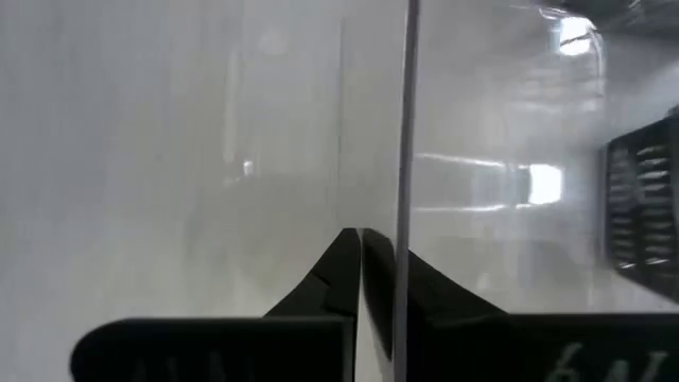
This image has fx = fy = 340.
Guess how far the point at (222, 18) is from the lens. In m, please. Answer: 0.194 m
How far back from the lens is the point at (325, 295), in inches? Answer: 2.6 in
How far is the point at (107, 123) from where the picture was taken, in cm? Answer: 18.1 cm
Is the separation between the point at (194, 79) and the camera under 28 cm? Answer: yes
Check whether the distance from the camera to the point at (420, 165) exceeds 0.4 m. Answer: no
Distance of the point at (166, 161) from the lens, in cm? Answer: 18.6 cm
